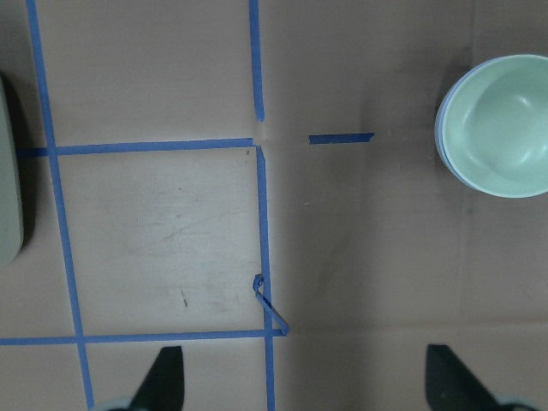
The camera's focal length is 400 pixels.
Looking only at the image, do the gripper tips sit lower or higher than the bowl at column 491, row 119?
The gripper tips are lower in the image.
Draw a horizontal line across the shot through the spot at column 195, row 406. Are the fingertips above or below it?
In the shot, the fingertips are above the spot at column 195, row 406.
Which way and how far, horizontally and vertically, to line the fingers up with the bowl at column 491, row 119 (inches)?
That's 8.9 inches to the right and 4.9 inches up.
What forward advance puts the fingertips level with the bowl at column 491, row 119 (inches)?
11.5 inches along the approach axis.
